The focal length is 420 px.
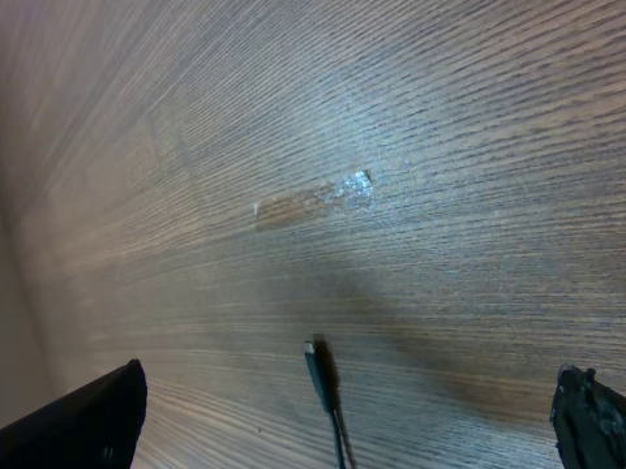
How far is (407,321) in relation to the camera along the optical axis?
7.36 inches

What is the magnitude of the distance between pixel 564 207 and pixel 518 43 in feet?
0.183

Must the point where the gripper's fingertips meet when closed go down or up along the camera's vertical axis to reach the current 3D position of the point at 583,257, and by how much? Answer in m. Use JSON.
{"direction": "up", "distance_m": 0.027}

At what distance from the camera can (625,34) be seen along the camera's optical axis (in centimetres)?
11.1

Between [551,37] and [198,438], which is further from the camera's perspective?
[198,438]

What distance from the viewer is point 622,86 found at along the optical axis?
11.4cm

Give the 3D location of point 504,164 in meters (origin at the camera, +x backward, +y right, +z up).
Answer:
(-0.143, 0.067, 0.024)

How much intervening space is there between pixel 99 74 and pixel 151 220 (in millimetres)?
138

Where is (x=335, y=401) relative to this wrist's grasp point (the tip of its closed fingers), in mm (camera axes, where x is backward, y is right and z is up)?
(-139, 5, -58)

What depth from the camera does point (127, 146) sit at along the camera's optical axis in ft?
1.199

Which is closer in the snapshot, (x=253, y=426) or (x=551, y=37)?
(x=551, y=37)

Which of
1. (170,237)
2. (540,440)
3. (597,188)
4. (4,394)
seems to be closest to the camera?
(597,188)

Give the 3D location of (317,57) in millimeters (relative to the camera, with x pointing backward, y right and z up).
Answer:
(-196, 3, 82)

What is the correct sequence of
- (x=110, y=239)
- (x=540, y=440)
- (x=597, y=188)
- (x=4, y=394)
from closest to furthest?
(x=597, y=188) < (x=540, y=440) < (x=110, y=239) < (x=4, y=394)

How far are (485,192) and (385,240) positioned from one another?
52mm

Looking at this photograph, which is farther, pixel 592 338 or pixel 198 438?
pixel 198 438

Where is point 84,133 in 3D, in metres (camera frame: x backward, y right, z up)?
(-0.431, -0.221, 0.099)

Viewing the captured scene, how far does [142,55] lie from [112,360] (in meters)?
0.353

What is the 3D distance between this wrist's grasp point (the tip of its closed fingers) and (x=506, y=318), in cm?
8.7

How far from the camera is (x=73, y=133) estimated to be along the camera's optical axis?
452 mm

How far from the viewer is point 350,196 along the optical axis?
0.198 m

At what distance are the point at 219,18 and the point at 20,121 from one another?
47.8 centimetres

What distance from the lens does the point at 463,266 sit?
0.530 feet

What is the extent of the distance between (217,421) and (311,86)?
27.3 cm

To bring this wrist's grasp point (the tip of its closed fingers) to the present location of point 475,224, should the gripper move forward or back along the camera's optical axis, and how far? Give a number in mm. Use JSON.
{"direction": "forward", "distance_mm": 60}

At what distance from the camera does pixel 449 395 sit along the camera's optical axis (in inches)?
7.01

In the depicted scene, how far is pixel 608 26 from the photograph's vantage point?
11.4 centimetres
